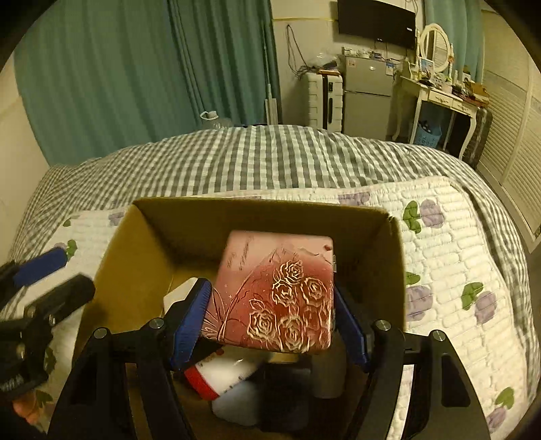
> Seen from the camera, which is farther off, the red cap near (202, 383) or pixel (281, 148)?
Pixel (281, 148)
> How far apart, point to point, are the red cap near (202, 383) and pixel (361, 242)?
0.171 m
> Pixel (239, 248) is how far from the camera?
0.120 m
